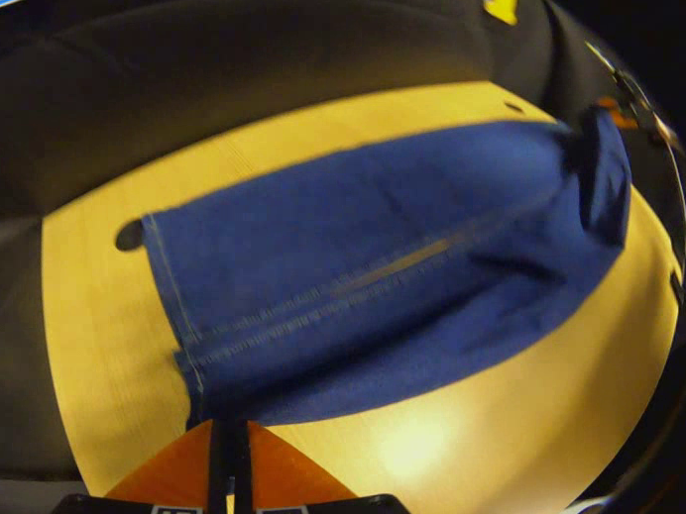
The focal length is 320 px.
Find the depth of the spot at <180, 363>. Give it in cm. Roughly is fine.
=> 24
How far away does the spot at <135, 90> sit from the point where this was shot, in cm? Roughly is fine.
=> 28
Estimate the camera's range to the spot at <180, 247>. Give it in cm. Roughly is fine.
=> 32
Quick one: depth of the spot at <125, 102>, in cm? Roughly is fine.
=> 28
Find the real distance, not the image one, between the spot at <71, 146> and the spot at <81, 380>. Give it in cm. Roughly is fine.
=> 33
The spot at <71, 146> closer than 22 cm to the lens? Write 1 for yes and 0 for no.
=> 0
